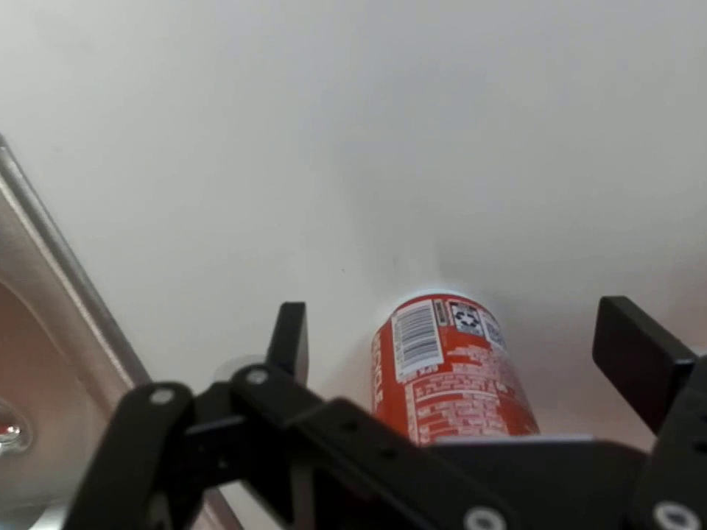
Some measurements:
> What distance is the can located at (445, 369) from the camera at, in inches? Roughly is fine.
7 inches
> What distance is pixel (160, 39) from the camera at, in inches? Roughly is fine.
7 inches
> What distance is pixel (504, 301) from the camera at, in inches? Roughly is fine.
9 inches
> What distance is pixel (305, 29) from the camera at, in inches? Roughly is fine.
7 inches
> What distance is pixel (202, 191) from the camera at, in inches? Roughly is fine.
8 inches
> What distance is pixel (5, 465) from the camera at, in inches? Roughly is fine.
18 inches
